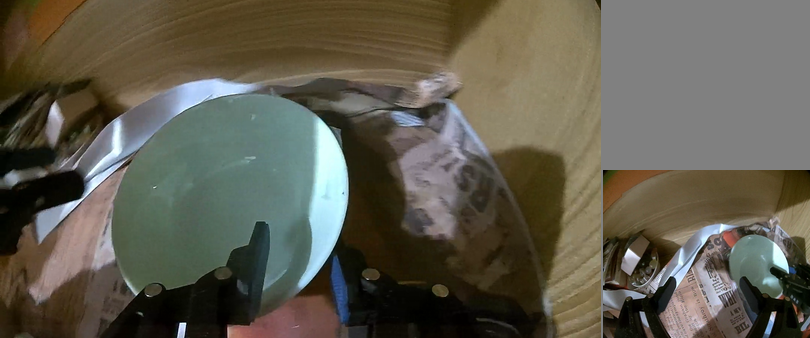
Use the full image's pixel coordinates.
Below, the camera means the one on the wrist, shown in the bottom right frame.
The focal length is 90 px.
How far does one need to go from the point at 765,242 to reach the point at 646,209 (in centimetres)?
26.5

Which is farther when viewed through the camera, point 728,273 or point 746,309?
point 728,273

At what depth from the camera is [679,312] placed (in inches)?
5.56

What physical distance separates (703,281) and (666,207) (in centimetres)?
16.7

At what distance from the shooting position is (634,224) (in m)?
0.133

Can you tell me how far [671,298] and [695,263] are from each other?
0.310ft

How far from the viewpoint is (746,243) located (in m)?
0.173

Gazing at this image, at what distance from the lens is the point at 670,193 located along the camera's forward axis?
0.120 m

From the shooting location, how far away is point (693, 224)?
19.4 centimetres

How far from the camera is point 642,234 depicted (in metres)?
0.160

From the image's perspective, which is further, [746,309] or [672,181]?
[746,309]

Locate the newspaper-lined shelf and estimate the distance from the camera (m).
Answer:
[702, 303], 0.149 m

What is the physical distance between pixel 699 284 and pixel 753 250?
0.465 feet

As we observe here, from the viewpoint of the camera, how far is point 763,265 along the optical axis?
17.6 centimetres

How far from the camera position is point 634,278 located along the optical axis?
5.54 inches

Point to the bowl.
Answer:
(758, 263)

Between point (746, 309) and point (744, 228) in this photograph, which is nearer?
point (746, 309)

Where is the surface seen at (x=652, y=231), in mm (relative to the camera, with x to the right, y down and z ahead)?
(-123, -52, 168)

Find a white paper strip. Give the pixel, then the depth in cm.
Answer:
[693, 249], 20.0 cm

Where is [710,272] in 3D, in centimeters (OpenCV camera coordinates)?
(0.8, 4.1, 18.5)
